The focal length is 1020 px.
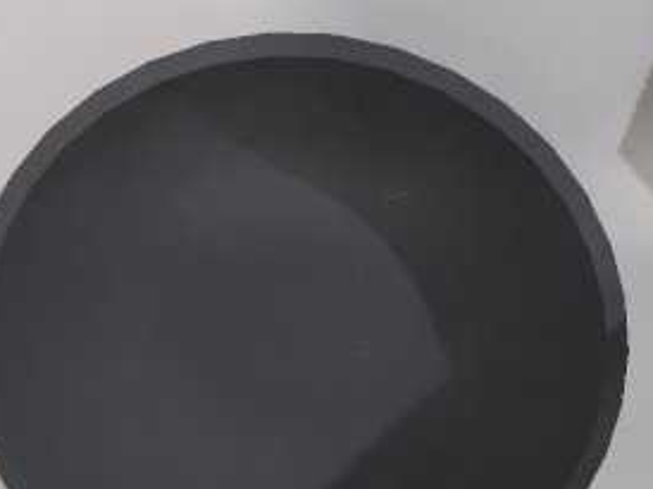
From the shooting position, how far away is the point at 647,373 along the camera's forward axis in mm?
175

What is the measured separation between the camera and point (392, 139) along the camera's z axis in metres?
0.15

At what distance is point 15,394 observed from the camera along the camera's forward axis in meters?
0.15

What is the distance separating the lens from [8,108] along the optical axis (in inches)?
6.40

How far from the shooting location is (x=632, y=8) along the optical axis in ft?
0.51

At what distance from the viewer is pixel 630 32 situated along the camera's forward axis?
158 mm

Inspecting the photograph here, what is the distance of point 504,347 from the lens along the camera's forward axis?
0.16 m

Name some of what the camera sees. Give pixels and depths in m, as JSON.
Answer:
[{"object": "bowl", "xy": [296, 332], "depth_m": 0.169}]

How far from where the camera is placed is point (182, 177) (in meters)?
0.16
